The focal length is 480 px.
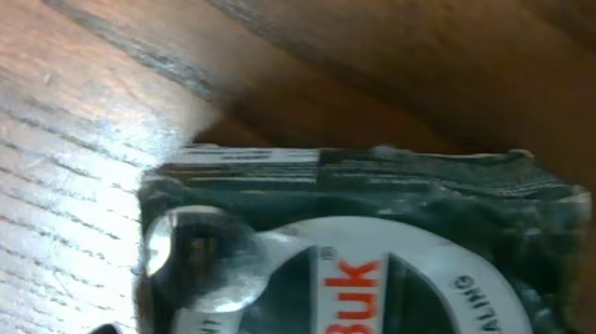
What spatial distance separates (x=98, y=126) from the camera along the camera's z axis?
0.089 meters

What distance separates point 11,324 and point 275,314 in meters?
0.070

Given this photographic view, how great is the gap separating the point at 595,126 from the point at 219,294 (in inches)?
2.71

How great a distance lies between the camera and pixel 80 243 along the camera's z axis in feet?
0.317

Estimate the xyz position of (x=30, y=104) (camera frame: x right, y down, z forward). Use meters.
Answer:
(-0.049, -0.012, 0.089)

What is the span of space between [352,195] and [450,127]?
0.028 metres

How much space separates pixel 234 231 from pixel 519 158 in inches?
2.03

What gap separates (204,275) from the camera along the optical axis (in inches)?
2.72

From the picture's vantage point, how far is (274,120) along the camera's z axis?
86 millimetres

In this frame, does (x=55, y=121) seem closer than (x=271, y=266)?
No

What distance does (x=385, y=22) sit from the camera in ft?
0.262

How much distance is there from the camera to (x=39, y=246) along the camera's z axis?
0.320ft

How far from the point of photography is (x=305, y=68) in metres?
0.083

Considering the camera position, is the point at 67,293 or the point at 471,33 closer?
the point at 471,33

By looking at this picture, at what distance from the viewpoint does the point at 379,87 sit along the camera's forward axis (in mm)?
83

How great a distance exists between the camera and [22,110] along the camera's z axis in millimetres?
89

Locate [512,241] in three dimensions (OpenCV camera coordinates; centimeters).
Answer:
(3.0, 1.0, 6.6)

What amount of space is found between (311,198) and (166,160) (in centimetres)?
3.6

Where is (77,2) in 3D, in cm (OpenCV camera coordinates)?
(-3.8, -2.8, 8.3)

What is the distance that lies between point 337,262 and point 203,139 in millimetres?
36

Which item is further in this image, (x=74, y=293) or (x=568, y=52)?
(x=74, y=293)
